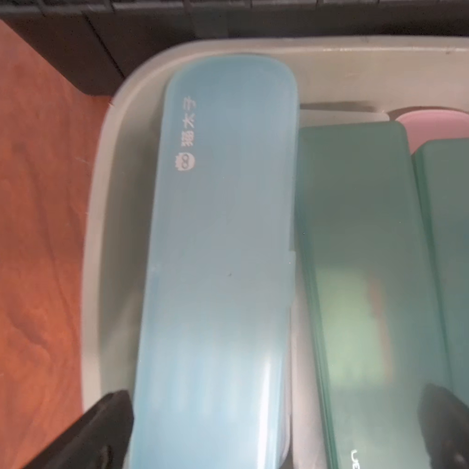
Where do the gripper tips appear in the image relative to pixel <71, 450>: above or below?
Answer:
above
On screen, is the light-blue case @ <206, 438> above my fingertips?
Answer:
no
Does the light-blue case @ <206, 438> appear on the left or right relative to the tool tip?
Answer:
left
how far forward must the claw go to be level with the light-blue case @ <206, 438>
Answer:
approximately 0.023m
